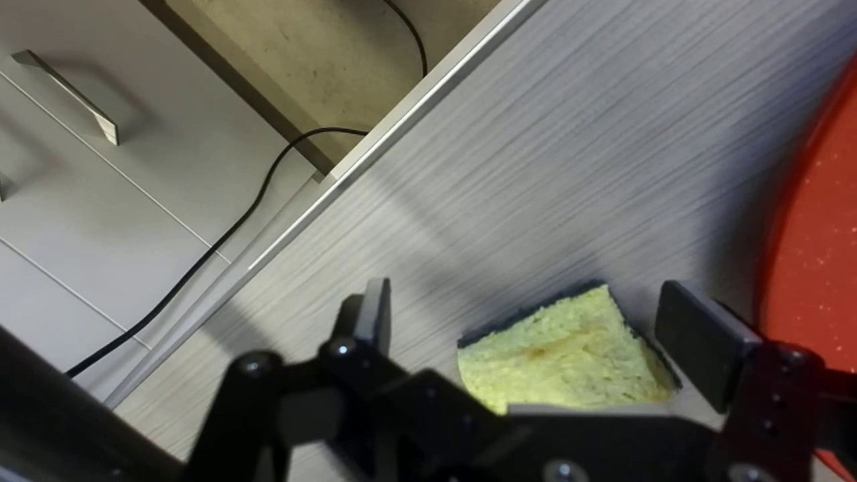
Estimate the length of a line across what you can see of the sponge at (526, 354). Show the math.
True span ≈ 6.7 cm
Opposite edges: (457, 362), (646, 342)
Span in pixels = √((646 - 457)² + (362 - 342)²) = 190 px
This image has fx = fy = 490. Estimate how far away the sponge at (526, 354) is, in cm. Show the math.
Distance = focal length · true span / span in pixels = 490 · 6.7 / 190 = 17.3 cm
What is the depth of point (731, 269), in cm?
16.1
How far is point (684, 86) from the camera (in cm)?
13.5
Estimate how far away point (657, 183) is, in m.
0.15
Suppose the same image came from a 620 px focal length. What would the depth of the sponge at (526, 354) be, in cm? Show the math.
Distance = focal length · true span / span in pixels = 620 · 6.7 / 190 = 21.9 cm
